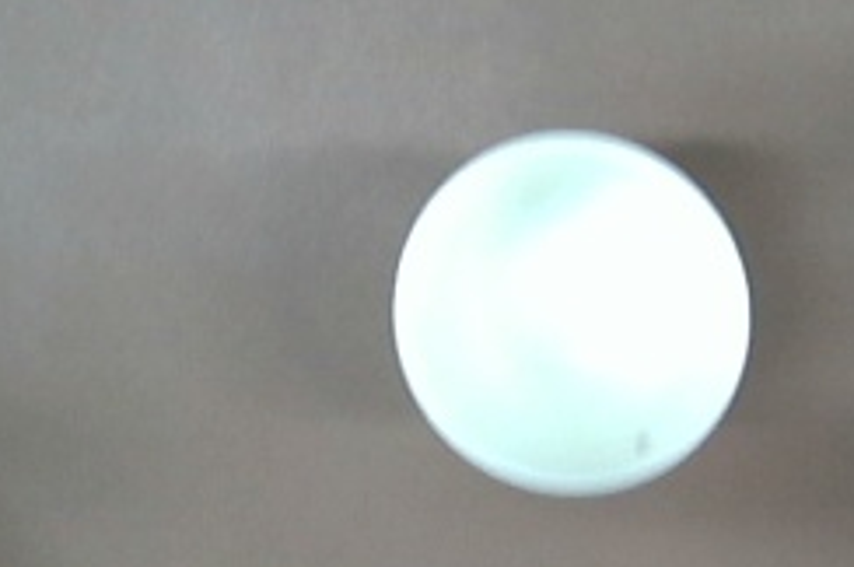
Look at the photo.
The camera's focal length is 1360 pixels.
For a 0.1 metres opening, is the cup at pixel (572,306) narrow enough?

Yes.

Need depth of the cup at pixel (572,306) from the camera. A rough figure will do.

From the viewpoint of this photo, the cup at pixel (572,306) is 34 centimetres away.

